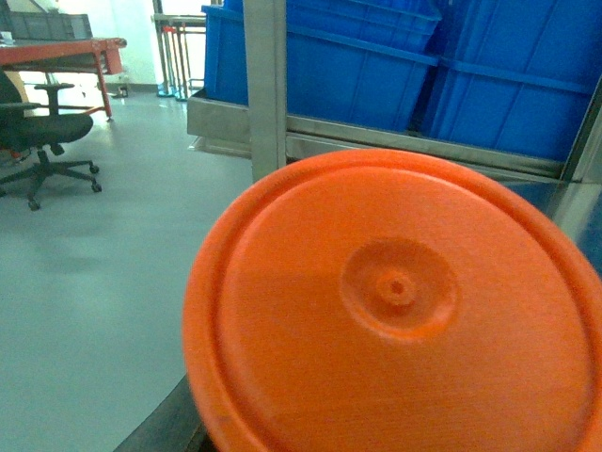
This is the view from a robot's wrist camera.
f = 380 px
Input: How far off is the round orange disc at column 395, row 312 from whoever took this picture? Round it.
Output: 7 cm
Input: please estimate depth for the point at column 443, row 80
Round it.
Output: 75 cm
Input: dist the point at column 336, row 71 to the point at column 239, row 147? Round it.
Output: 25 cm
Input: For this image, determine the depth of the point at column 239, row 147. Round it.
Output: 75 cm
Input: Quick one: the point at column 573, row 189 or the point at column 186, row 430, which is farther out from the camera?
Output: the point at column 573, row 189
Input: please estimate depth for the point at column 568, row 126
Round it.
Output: 76 cm
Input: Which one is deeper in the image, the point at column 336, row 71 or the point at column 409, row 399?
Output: the point at column 336, row 71
